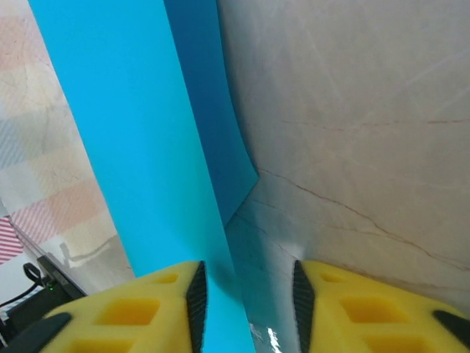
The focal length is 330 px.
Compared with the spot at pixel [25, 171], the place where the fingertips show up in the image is lower.
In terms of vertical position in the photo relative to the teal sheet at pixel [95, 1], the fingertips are further down.
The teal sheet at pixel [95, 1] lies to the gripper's left.
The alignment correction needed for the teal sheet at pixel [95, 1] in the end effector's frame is 1.7 inches to the left and 2.8 inches up.
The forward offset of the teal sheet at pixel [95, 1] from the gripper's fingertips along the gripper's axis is 1.4 inches.
